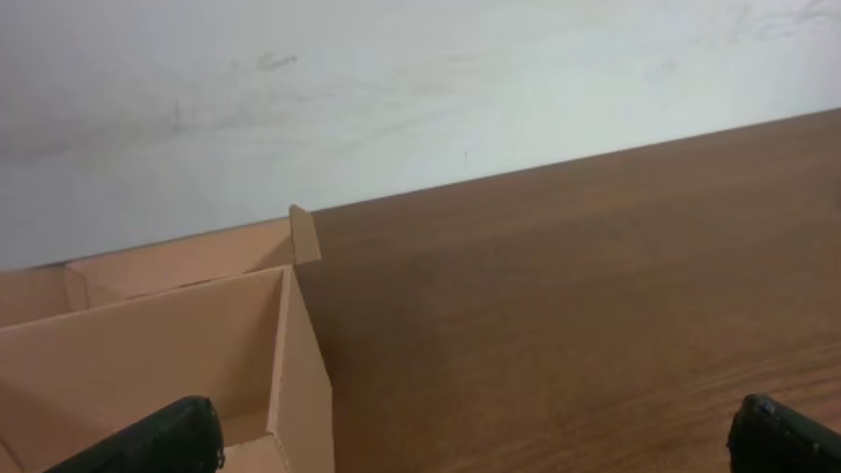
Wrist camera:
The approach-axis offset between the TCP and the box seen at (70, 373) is seventeen centimetres.
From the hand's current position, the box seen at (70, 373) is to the left.
